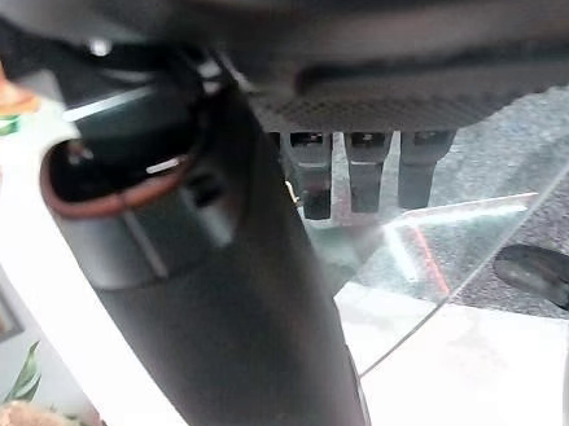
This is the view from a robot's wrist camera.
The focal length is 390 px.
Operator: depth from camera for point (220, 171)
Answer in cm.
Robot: ~6.2 cm
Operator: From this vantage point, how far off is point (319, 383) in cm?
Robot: ~8.6 cm
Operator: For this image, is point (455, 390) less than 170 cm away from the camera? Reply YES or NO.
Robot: YES
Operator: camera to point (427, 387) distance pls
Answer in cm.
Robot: ~79.2 cm
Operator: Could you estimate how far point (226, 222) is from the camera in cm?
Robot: ~6.4 cm
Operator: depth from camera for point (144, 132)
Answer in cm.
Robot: ~6.1 cm
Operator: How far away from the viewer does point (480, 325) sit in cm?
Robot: ~66.7 cm
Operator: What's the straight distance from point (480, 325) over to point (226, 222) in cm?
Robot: ~73.5 cm
